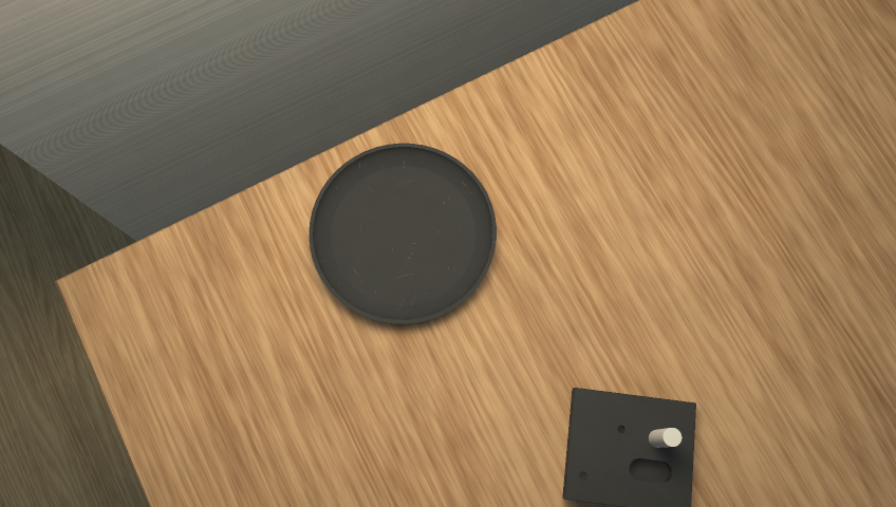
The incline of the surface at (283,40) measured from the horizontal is 90°.
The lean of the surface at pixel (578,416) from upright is 89°.
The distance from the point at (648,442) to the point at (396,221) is 28 cm.
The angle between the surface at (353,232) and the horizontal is 0°.
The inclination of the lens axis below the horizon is 76°.
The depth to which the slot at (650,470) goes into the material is 1 cm.
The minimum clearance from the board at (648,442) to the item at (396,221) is 11 cm.
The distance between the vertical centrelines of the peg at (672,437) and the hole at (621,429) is 3 cm.
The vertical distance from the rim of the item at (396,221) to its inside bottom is 1 cm.
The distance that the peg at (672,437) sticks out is 4 cm.
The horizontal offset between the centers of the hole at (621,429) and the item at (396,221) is 24 cm.
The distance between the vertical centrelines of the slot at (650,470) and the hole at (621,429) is 4 cm.
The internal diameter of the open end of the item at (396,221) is 15 cm.
